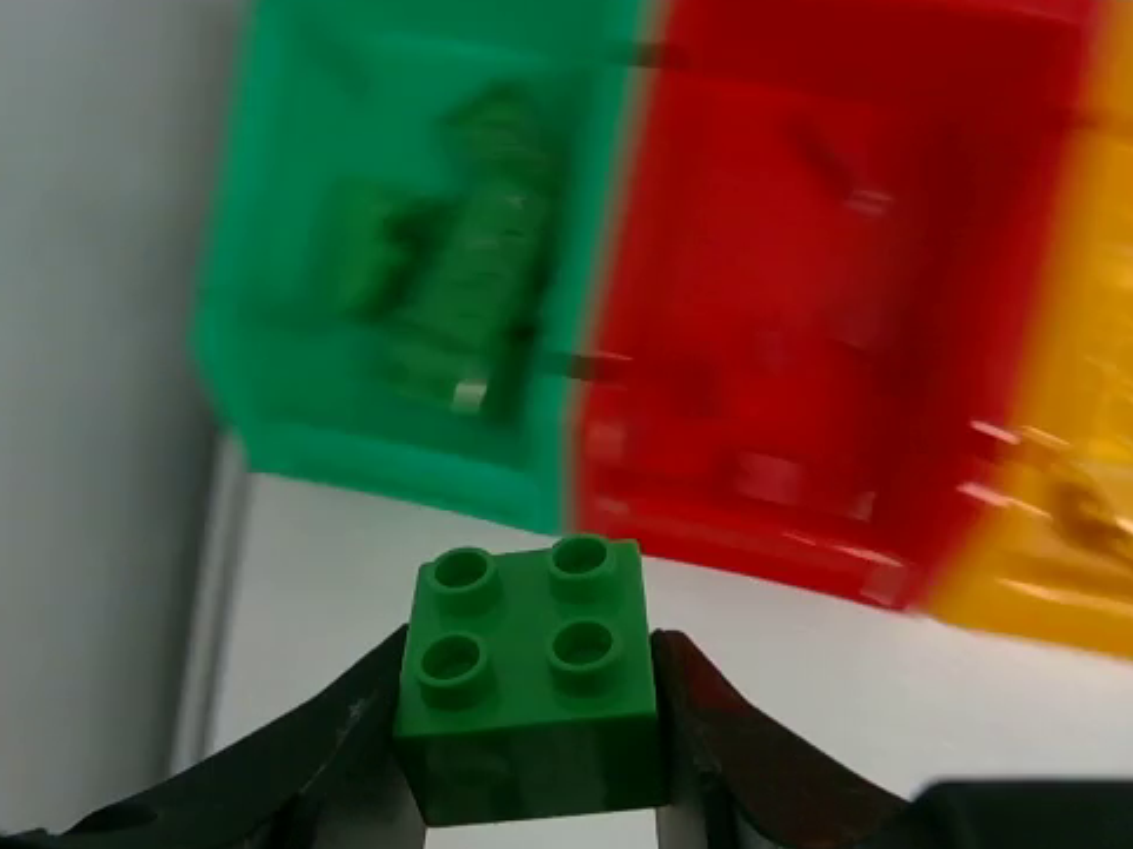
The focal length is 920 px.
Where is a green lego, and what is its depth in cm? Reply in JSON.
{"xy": [527, 718], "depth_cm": 10.6}
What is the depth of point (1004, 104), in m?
0.27
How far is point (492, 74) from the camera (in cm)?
33.1
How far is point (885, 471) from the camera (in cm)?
31.7
